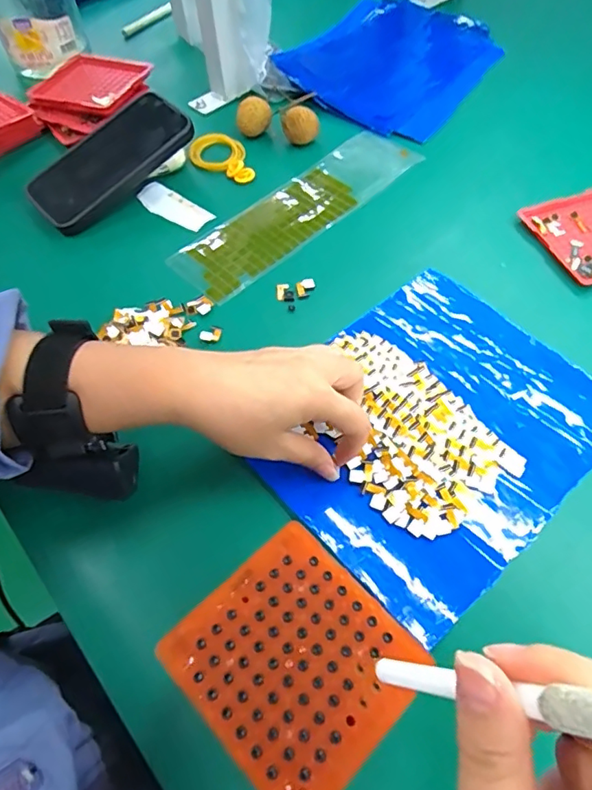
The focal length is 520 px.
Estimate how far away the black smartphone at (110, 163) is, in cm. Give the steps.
Edges: (44, 216), (181, 111)
True size across the line of sight ~ 16.2 cm
Size in the image = sqrt((181 - 44)**2 + (216 - 111)**2) = 173 px
Distance from the camera = focal length * true size / size in the image = 520 * 16.2 / 173 = 48.7 cm
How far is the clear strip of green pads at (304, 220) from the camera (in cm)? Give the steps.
Edges: (190, 283), (400, 146)
True size across the line of sight ~ 23.6 cm
Size in the image = sqrt((400 - 190)**2 + (283 - 146)**2) = 251 px
Distance from the camera = focal length * true size / size in the image = 520 * 23.6 / 251 = 48.9 cm
